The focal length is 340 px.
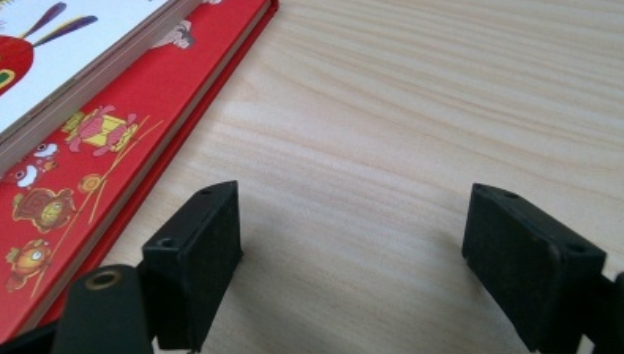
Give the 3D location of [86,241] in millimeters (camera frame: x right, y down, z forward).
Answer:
(-64, 18, 98)

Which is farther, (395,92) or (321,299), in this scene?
(395,92)

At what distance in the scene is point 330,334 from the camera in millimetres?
92

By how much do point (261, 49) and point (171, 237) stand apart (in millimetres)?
111

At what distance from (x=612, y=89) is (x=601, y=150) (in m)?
0.034

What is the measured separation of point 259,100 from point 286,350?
9.0 cm

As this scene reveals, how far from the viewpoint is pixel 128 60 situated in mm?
131

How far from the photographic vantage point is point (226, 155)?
0.123 meters

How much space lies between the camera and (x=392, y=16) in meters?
0.162

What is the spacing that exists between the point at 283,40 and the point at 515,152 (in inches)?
4.19

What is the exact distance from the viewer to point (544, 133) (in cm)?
12.6

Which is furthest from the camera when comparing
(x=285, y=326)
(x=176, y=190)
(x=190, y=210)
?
(x=176, y=190)

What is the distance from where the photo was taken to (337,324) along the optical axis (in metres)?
0.094

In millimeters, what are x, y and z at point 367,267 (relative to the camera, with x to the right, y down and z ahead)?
(17, 27, 102)

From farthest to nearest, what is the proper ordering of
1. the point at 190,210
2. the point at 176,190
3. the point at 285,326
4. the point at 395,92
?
1. the point at 395,92
2. the point at 176,190
3. the point at 285,326
4. the point at 190,210

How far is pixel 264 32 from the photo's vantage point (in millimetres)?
158

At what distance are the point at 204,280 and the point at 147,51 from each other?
0.352 feet

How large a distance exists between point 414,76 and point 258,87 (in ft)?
0.212

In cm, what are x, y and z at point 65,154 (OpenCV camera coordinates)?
(-7.9, -0.7, 11.2)

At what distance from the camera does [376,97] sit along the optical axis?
13.6 centimetres

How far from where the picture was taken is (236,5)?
0.151 meters

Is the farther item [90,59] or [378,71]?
[378,71]

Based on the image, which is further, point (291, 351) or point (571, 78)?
point (571, 78)
